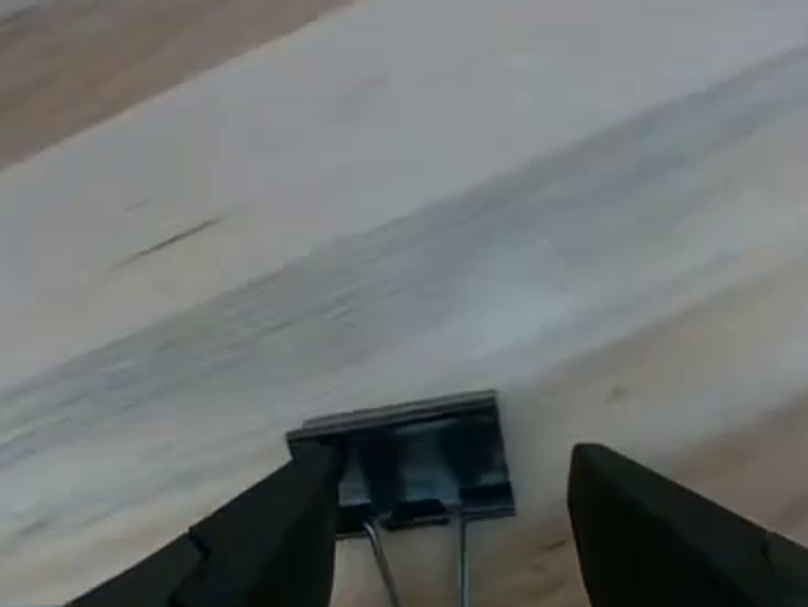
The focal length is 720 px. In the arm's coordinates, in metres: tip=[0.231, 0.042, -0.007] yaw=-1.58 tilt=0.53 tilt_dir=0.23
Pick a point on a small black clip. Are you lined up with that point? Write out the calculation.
Small black clip: pixel (400, 455)
Spot straight below the gripper: (462, 480)
Gap right in the image ≈ -0.010 m
Gap up in the image ≈ 0.004 m
Image right, in the arm's axes = (cos(yaw), sin(yaw)) = (cos(-1.58), sin(-1.58)) = (-0.009, -1.000)
Image up, in the arm's axes = (-sin(yaw), cos(yaw)) = (1.000, -0.009)
Move = gap right × image right + gap up × image up = -0.010 × (-0.009, -1.000) + 0.004 × (1.000, -0.009) = (0.004, 0.010) m
New position = tip + move = (0.231, 0.042) + (0.004, 0.010) = (0.235, 0.052) m
Distance to move = √(0.004² + 0.010²) = 0.011 m
Lined up (within 0.02 m)? 0.011 < 0.02, so yes
